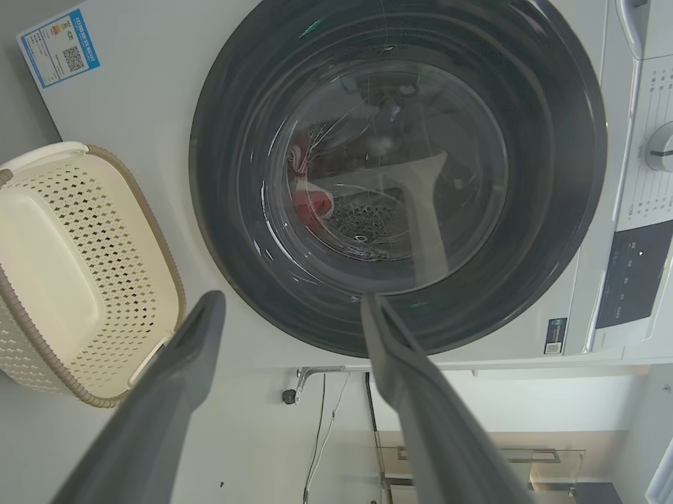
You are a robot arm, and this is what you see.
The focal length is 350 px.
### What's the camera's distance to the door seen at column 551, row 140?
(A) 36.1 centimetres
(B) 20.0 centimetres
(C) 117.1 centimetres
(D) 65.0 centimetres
A

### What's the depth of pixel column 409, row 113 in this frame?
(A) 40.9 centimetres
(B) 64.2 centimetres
A

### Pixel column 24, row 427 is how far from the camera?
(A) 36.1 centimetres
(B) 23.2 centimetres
A

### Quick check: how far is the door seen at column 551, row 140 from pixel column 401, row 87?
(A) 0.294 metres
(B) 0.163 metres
B

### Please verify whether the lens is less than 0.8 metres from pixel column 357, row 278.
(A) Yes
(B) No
A

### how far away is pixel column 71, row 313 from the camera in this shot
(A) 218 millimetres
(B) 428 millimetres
B

